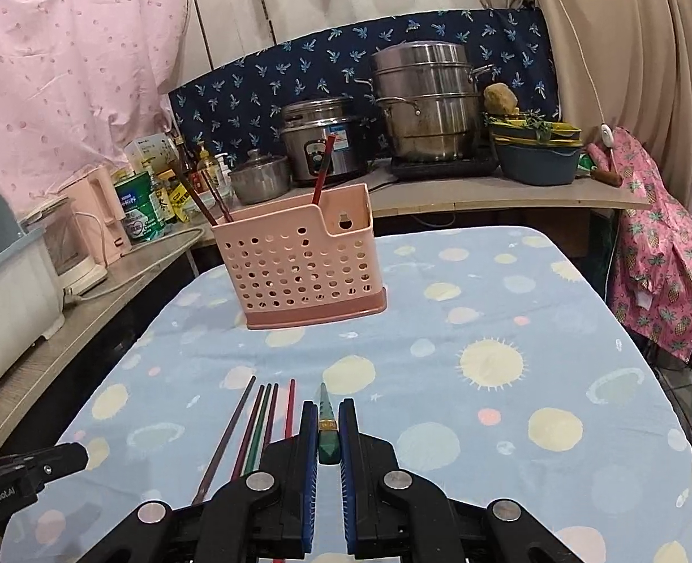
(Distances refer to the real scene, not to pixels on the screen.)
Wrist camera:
how far apart the point at <583, 157> and the point at <117, 480>
133.9 cm
What depth does the camera see the point at <583, 157> at?
89.9 cm
is the camera less than 100 cm away from the point at <539, 155>
Yep
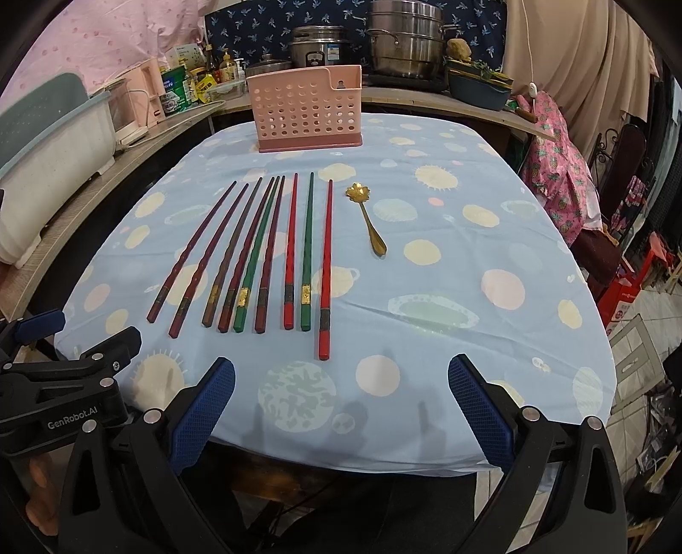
how far apart the point at <193, 327> and the point at <304, 137>
35.3 cm
What depth does the camera see the point at <193, 327> at?
19.7 cm
is the camera less than 10 cm away from the point at <370, 268>
Nope
